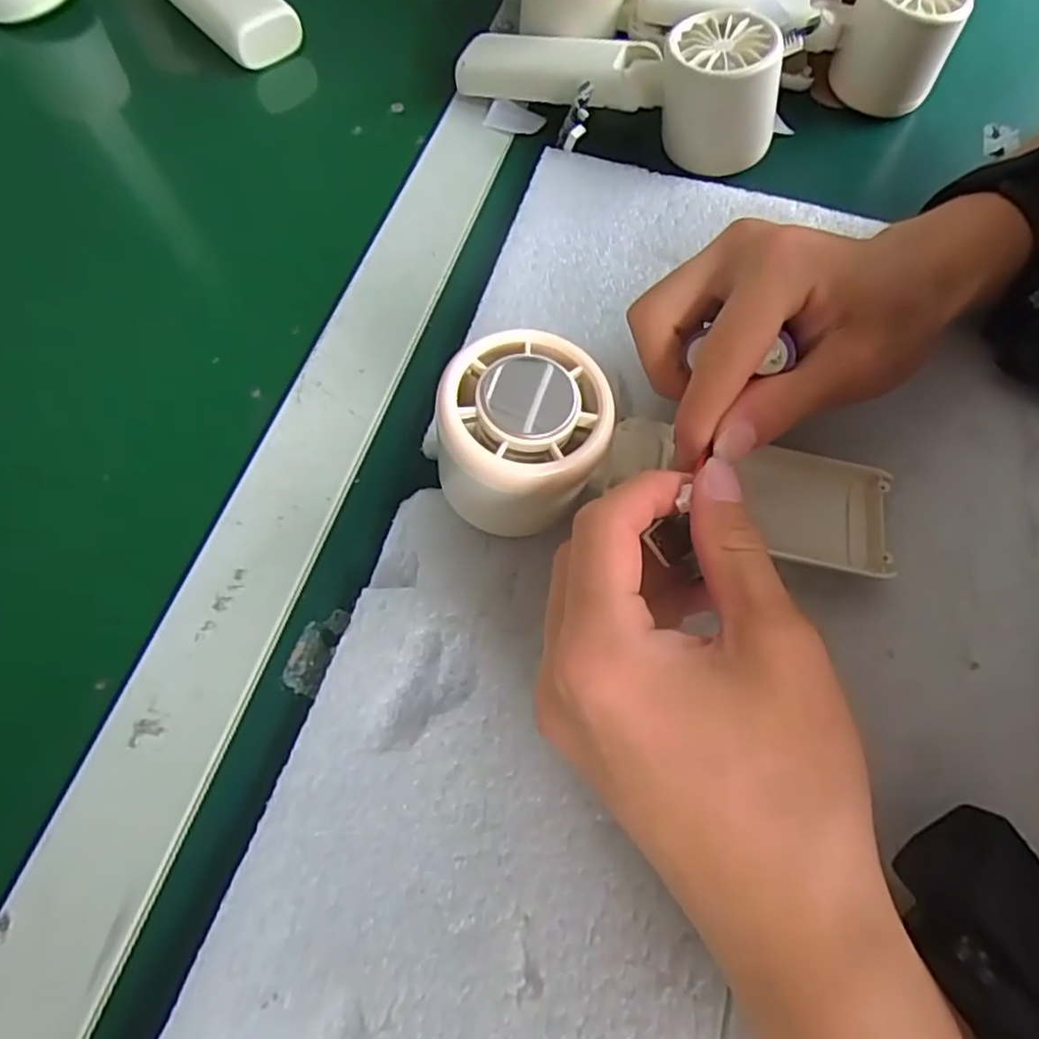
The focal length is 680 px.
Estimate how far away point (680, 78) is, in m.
0.31
